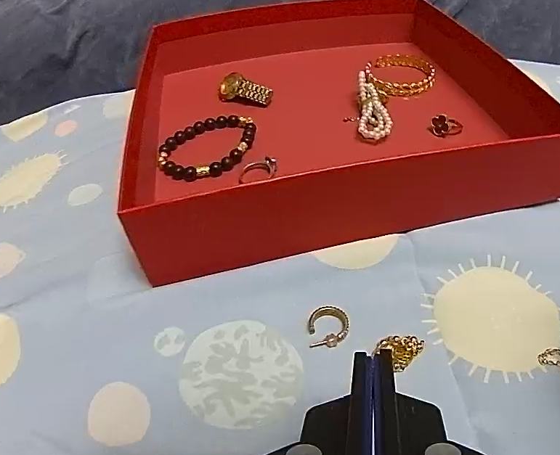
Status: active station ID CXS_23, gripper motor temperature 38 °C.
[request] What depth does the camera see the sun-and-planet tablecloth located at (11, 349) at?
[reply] Roughly 7.5 in from the viewpoint.
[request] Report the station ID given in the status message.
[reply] The station ID is CXS_23.
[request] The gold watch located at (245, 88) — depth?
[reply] I'd say 12.7 in.
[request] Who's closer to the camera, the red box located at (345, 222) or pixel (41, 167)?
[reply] The red box located at (345, 222) is the nearer one.
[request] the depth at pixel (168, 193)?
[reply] It's 10.3 in away.
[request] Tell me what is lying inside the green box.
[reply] The box is red, not green; it holds jewelry.
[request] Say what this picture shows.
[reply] A red open box with several pieces of jewelry sits on a patterned light blue cloth, with a few more pieces lying in front of it near a dark gripper.
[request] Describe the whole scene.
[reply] An open red box holding a dark beaded bracelet, a white beaded piece, a gold bangle and other jewelry rests on a light blue cloth with pale round shapes. In front of it, a hoop earring and a bunched gold chain lie on the cloth, with the dark gripper jaws close to the chain. Dark grey fabric is visible behind the box.
